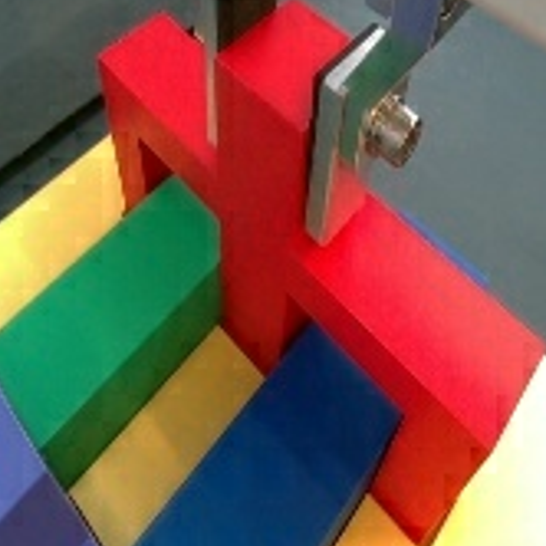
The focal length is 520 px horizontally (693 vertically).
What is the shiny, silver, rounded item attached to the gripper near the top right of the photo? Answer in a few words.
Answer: A metal bolt or screw
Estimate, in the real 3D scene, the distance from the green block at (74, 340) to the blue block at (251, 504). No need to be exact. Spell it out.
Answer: seven centimetres
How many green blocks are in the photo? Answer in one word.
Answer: One
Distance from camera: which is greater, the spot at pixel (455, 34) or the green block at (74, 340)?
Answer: the spot at pixel (455, 34)
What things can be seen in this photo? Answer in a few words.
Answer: Colorful blocks and a metal gripper
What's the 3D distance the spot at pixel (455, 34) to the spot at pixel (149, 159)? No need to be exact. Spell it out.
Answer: twenty-eight centimetres
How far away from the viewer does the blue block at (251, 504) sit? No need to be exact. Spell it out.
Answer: fifteen centimetres
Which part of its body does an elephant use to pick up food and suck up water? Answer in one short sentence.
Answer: An elephant uses its trunk.
